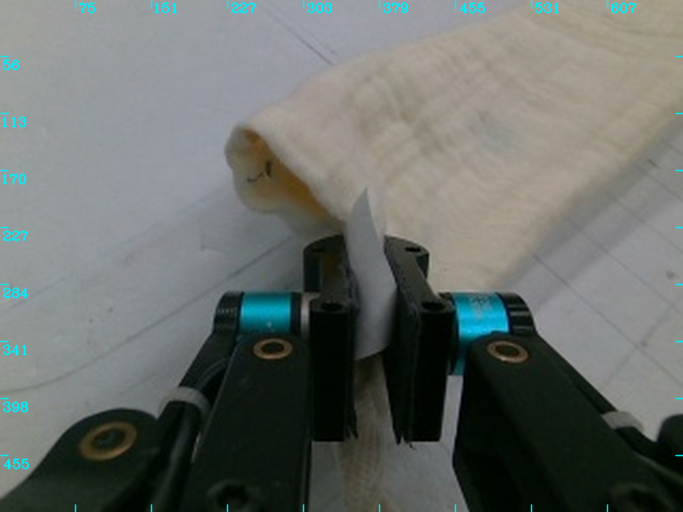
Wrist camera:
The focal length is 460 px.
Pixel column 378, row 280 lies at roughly 9.0 centimetres from the camera.
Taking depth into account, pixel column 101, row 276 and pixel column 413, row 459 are 8.8 centimetres apart.
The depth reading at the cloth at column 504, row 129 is 15.3 centimetres.
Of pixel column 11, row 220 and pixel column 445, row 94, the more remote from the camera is pixel column 445, row 94.
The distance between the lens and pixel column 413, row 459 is 8.8 centimetres.
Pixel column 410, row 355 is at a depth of 7.8 centimetres.
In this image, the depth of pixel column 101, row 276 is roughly 11.7 centimetres.
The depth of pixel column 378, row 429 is 8.8 centimetres.
